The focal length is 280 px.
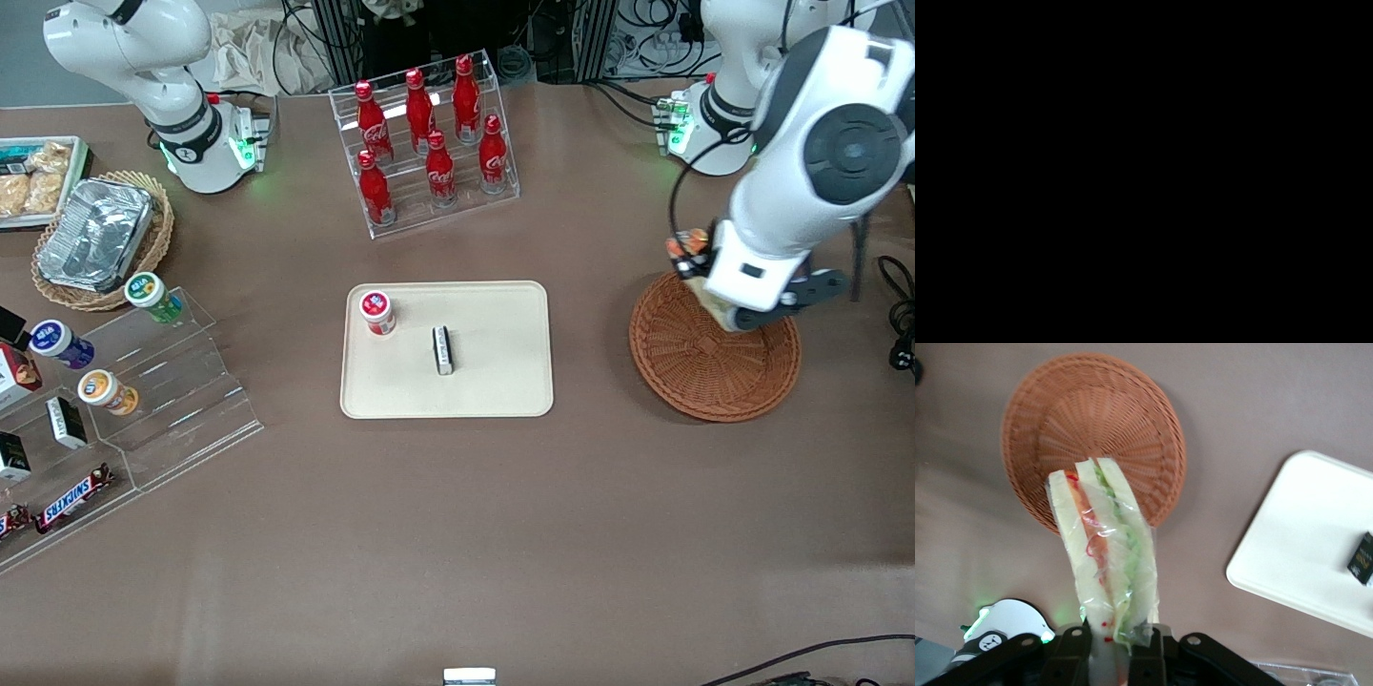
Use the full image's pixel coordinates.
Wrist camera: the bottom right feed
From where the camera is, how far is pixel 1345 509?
0.449 metres

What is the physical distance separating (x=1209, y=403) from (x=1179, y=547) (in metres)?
0.252

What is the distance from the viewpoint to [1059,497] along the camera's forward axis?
0.162 m

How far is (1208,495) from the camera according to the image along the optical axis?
475 millimetres

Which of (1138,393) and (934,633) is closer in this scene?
(1138,393)

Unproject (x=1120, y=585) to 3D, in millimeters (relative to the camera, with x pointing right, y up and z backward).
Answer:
(-13, -34, -140)

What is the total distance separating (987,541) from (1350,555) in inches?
27.64

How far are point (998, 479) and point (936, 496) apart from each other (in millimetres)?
156

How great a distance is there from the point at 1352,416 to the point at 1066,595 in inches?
23.91

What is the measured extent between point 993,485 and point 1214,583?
469 mm

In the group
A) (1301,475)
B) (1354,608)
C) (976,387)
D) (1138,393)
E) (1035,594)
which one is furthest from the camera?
(1035,594)

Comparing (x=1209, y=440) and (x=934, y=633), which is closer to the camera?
(x=1209, y=440)

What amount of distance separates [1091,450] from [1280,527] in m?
0.347

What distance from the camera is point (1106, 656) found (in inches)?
4.96

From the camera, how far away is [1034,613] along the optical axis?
24.52 inches

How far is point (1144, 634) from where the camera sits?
0.115m

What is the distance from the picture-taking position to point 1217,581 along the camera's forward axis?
0.536 metres

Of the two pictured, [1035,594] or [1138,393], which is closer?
[1138,393]

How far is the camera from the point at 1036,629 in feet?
2.045

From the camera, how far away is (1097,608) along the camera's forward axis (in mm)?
135

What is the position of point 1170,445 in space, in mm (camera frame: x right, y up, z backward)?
(36, 108, -411)

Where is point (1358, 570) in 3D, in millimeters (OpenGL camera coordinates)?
(351, -88, -456)

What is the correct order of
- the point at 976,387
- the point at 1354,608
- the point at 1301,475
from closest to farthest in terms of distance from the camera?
the point at 1301,475
the point at 976,387
the point at 1354,608
